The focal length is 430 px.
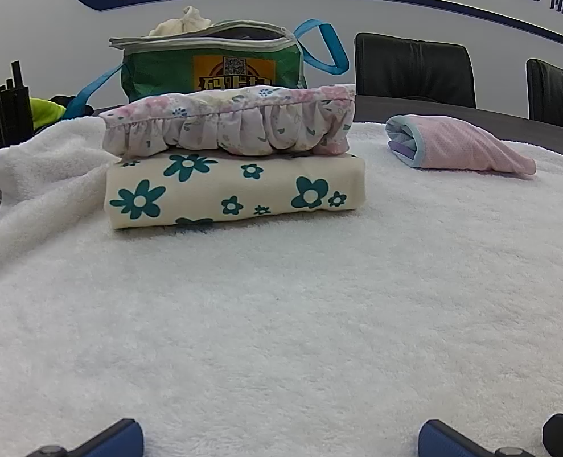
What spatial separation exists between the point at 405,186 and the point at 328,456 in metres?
0.29

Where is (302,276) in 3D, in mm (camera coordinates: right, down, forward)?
(12, 27, 242)

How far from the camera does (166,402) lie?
6.13 inches

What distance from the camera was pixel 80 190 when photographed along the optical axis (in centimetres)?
31.8

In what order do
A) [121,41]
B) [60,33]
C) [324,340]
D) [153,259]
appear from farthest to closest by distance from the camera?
[60,33] > [121,41] > [153,259] > [324,340]

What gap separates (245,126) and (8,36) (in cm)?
272.2

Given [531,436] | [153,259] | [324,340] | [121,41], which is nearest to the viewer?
[531,436]

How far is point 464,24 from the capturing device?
233.6 cm

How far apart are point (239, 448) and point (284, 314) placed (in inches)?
3.26

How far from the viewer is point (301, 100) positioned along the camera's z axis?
0.28 meters

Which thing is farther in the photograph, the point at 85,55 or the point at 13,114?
the point at 85,55

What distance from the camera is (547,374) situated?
0.17 m

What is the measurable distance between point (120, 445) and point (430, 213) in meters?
0.29

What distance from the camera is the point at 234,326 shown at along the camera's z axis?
0.658 ft

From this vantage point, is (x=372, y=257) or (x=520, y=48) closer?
(x=372, y=257)

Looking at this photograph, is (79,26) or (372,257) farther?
(79,26)

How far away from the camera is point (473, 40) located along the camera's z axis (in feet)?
7.80

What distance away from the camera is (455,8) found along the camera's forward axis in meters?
2.29

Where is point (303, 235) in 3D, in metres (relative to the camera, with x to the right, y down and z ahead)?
(0.014, 0.005, 0.286)

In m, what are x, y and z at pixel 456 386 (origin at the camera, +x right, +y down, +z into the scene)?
(0.077, 0.066, 0.163)

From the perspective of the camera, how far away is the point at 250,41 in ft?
1.87

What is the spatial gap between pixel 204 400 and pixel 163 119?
0.20 m

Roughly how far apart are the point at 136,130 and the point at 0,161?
0.532 feet
